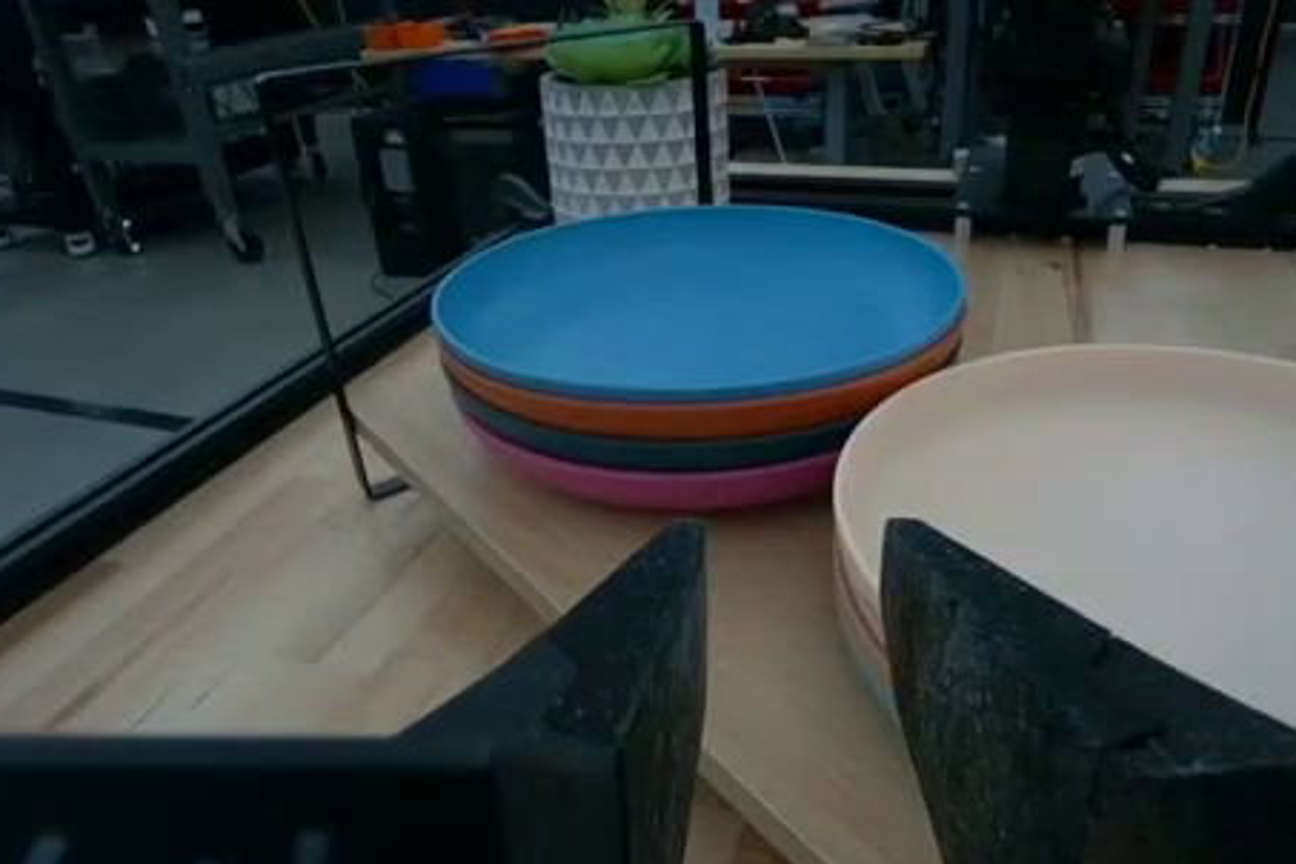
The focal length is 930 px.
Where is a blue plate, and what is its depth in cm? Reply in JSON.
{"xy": [690, 304], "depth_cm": 40.8}
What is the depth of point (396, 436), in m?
0.380
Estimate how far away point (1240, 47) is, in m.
3.271
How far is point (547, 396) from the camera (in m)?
0.284
